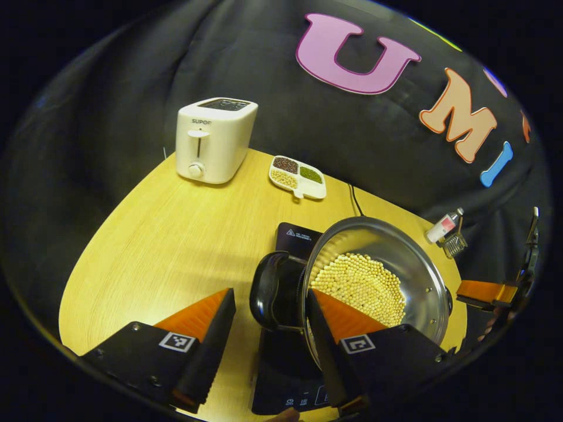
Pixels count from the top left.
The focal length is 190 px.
true distance the point at (344, 343) to the point at (219, 155) (cm): 31.6
greater camera distance (the point at (424, 184), the point at (219, 155)): point at (424, 184)
the point at (255, 107) behind the point at (183, 240) (depth) (cm): 8.6
closer one (the point at (344, 343), the point at (382, 108)): point at (344, 343)
depth to the point at (193, 336) (cm): 6.7
dist the point at (255, 107) to the point at (183, 240) (cm): 32.4
